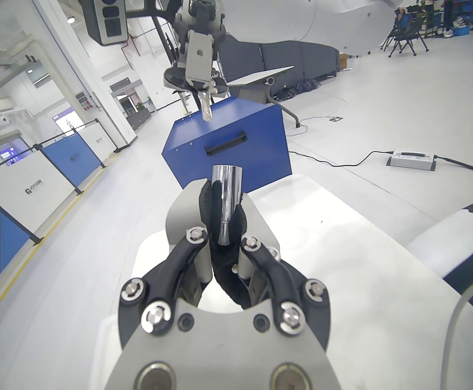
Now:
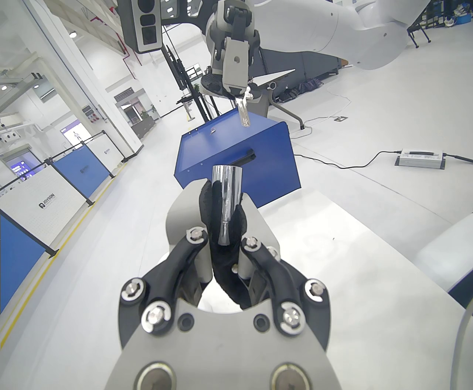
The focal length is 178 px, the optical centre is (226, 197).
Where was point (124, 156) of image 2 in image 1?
[117, 147]
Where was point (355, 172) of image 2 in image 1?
[347, 170]
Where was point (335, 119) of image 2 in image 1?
[331, 119]
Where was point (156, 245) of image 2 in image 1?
[143, 236]
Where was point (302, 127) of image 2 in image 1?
[298, 126]
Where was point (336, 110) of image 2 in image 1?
[331, 110]
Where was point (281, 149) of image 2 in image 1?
[274, 134]
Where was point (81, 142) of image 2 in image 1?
[72, 129]
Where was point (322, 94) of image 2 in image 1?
[319, 94]
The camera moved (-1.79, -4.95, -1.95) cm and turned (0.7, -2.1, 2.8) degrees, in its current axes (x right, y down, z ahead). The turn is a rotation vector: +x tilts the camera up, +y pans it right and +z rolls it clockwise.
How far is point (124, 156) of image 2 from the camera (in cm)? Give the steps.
In image 1: (117, 147)
Lens distortion: small
With the camera's turn undone = (117, 147) rotated by (-0.7, 2.1, -2.8) degrees = (124, 155)
Parallax in y = 155 - 156 = -1 px, too small to triangulate
Depth by eye ≈ 580.5 cm
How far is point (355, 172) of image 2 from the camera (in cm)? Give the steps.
In image 1: (347, 170)
Lens distortion: small
With the camera's turn undone = (347, 170) rotated by (-0.7, 2.1, -2.8) degrees = (355, 165)
Parallax in y = 165 - 172 = -7 px, too small to triangulate
Depth by eye ≈ 144.2 cm
